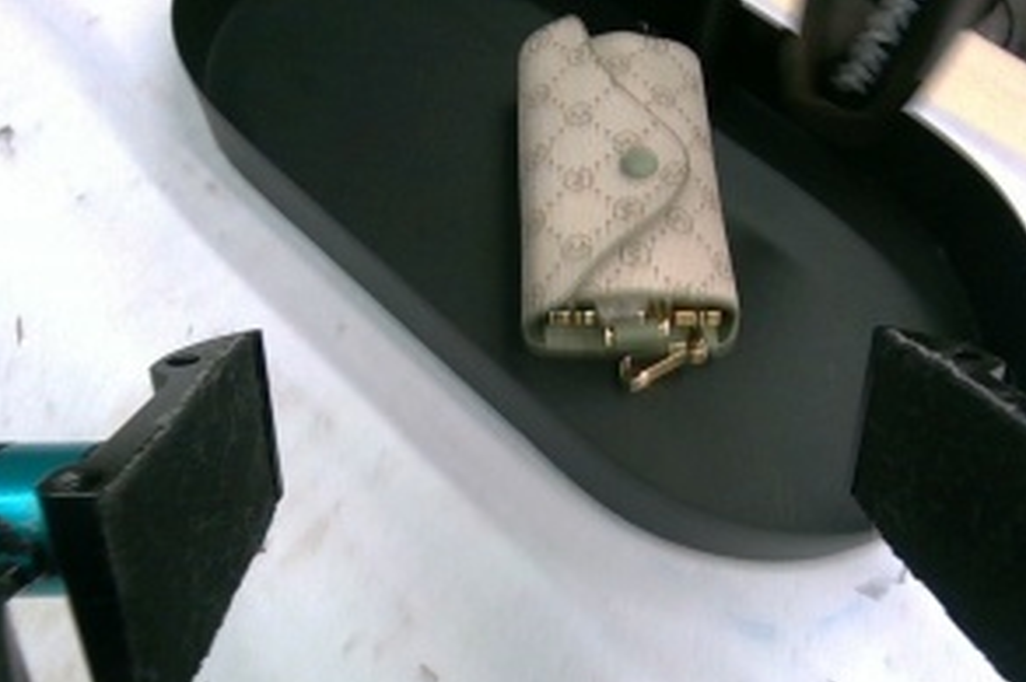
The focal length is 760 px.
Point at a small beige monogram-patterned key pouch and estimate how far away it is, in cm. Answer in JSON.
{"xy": [628, 190], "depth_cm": 21.1}
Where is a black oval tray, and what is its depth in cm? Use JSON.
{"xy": [828, 470], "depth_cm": 21.3}
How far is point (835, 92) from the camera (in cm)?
20.2
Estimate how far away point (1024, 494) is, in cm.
7.7
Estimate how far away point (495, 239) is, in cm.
24.1
